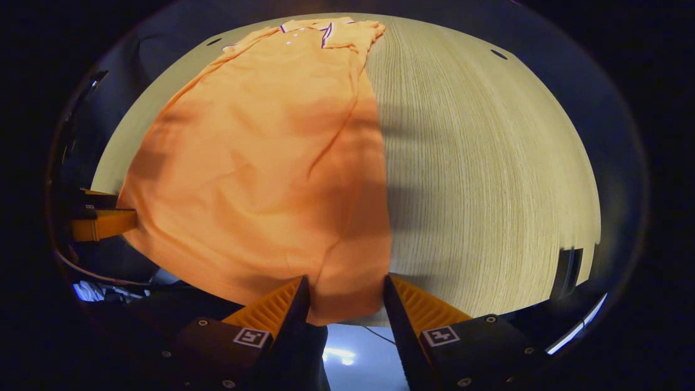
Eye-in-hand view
1. Give me the range from the camera to point (398, 254). Round it. Tell me briefly.
Estimated at 14 cm.
2. If I drew a straight line from the shirt at (266, 162) to point (398, 254), how long would it be? Round it. Tell me briefly.
About 13 cm, straight-line.
3. depth check: point (410, 325) vs point (191, 252), which is farther
Tell me briefly.
Point (191, 252), by depth.
4. Looking at this photo, what's the depth of the shirt at (266, 162)? Round it. Tell me briefly.
Looks like 16 cm.
5. I need to know which is nearer the camera, point (410, 136) or point (316, 283). Tell me briefly.
Closer: point (316, 283)
6. From point (191, 252), how far is point (410, 325)? Round it. Tell me briefly.
roughly 18 cm
